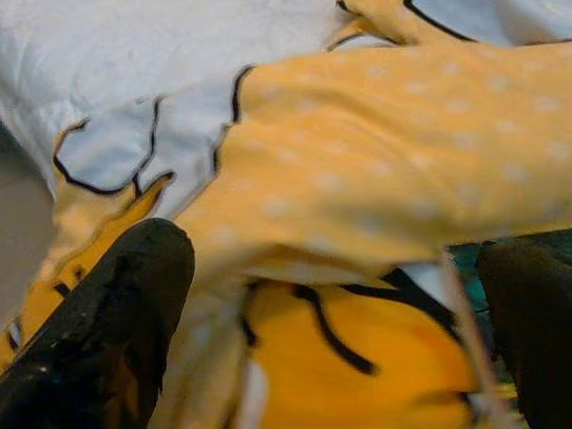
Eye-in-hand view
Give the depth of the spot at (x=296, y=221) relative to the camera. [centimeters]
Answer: about 17.6 centimeters
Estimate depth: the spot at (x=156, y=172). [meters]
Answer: about 0.261 meters
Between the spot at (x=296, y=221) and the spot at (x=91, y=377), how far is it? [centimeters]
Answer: about 12.1 centimeters
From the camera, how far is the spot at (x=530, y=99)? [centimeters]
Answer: about 19.1 centimeters
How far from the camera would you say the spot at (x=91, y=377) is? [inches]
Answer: about 2.4 inches
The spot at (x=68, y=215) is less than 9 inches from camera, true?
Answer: no
